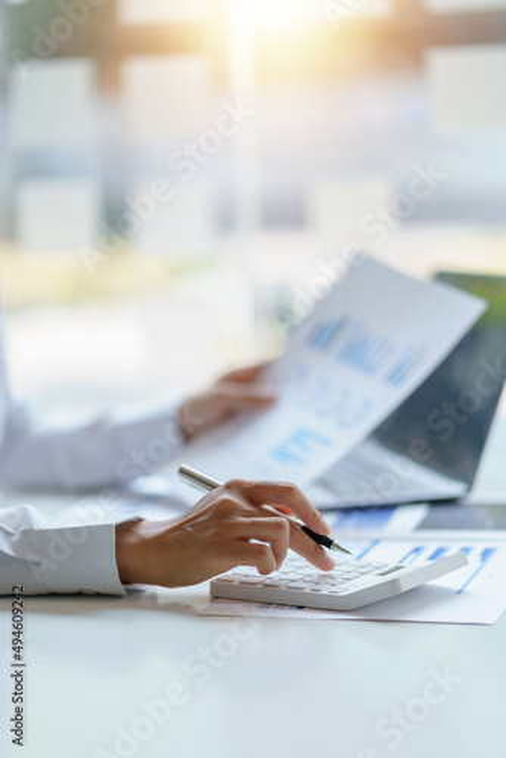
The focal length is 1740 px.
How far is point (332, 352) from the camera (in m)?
1.500
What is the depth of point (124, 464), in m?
1.598
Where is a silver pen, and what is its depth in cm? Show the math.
Pixel: (215, 484)
Edges: (179, 469), (350, 554)
Apparent span = √((350 − 179)² + (554 − 469)²) = 191 px
True span ≈ 13.5 cm
Distance = focal length × true span ÷ apparent span = 1740 × 13.5 ÷ 191 = 123.0 cm
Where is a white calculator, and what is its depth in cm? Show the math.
Pixel: (332, 582)
Edges: (211, 591), (465, 564)
Apparent span = √((465 − 211)² + (591 − 564)²) = 255 px
True span ≈ 16.8 cm
Distance = focal length × true span ÷ apparent span = 1740 × 16.8 ÷ 255 = 114.6 cm
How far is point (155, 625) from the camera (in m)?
1.114
